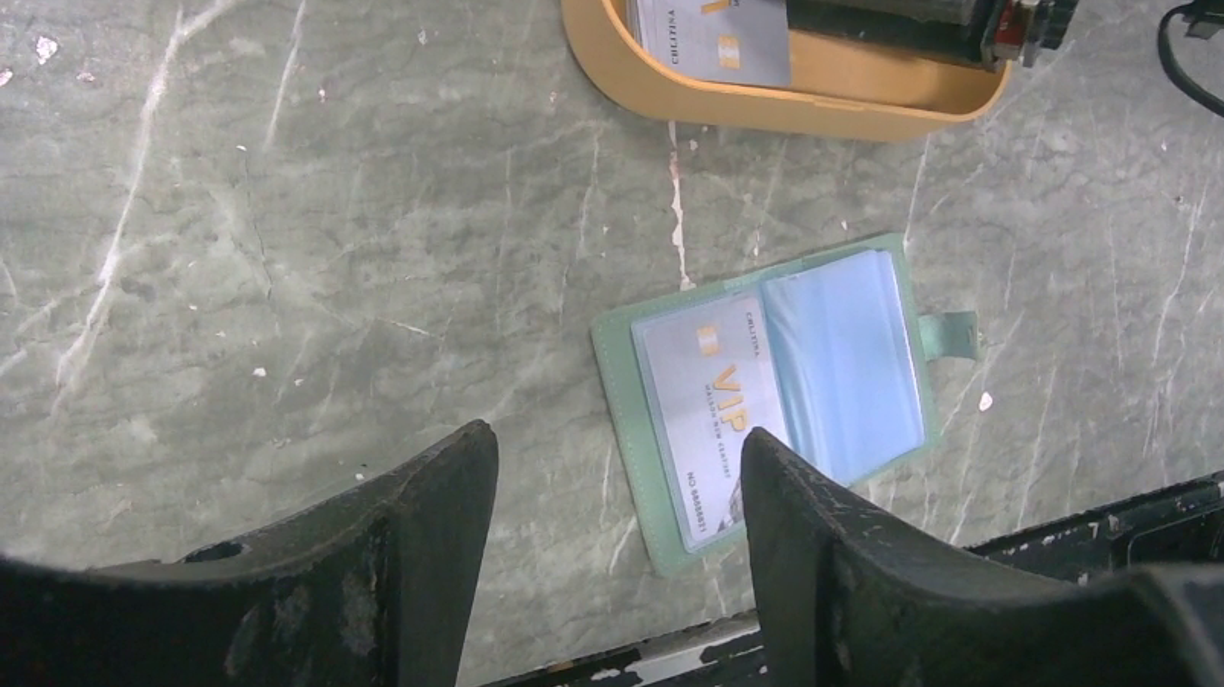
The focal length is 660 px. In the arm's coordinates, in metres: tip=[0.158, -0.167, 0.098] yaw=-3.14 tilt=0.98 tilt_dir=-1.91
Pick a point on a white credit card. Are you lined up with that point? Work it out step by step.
White credit card: pixel (701, 345)
Going straight down, the gripper lands at: (509, 410)
Gap right in the image ~ 0.072 m
Gap up in the image ~ 0.025 m
Image right, in the arm's axes = (cos(yaw), sin(yaw)) = (cos(-3.14), sin(-3.14)) = (-1.000, -0.002)
Image up, in the arm's axes = (-sin(yaw), cos(yaw)) = (0.002, -1.000)
Move = gap right * image right + gap up * image up = 0.072 * (-1.000, -0.002) + 0.025 * (0.002, -1.000) = (-0.072, -0.025) m
Goal = tip + move = (0.158, -0.167) + (-0.072, -0.025) = (0.086, -0.192) m
Length of the move = sqrt((-0.072)**2 + (-0.025)**2) = 0.076 m
Lined up (within 0.02 m)? 0.076 >= 0.02, so no
